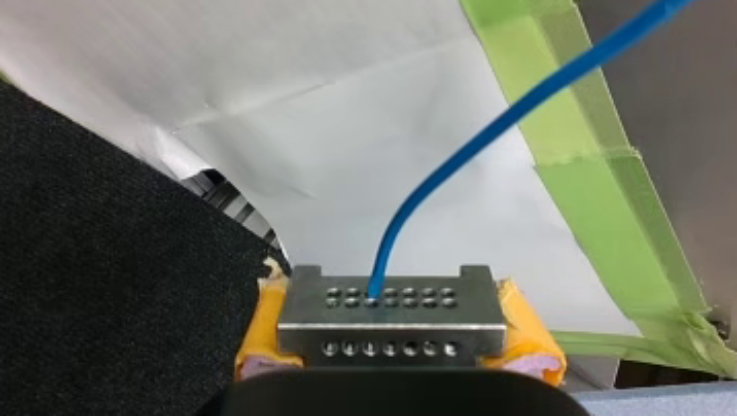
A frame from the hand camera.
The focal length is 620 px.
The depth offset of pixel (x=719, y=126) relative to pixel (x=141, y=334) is -21 cm.
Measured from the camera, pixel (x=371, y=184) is 35 cm away.
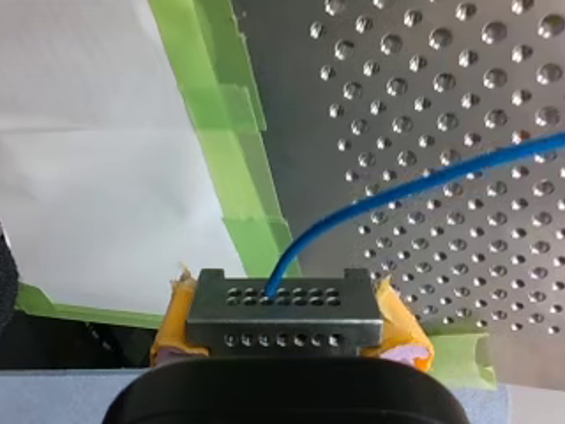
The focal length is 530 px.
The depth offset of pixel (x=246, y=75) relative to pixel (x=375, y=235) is -5 cm.
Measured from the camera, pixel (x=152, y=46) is 27 cm away.
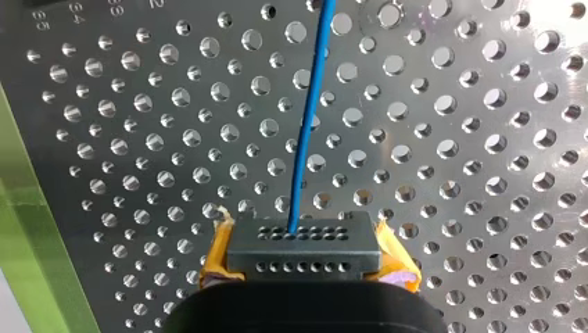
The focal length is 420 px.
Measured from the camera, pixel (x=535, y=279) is 21 cm away.
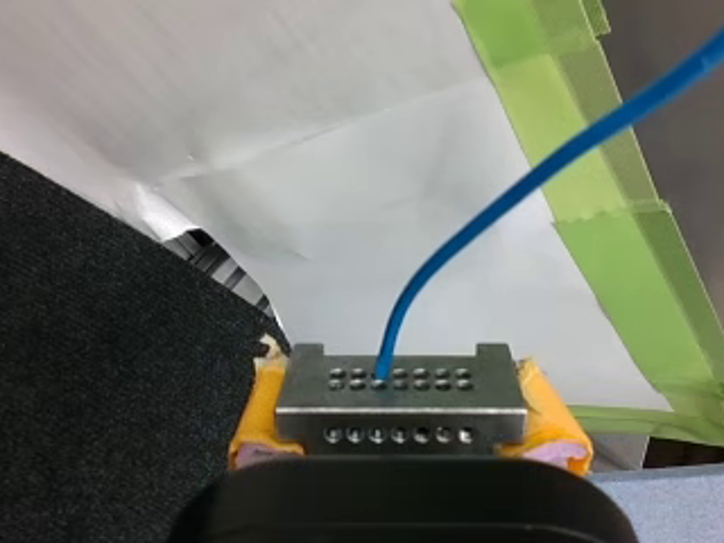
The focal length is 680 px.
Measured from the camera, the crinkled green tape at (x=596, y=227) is 26 cm away.
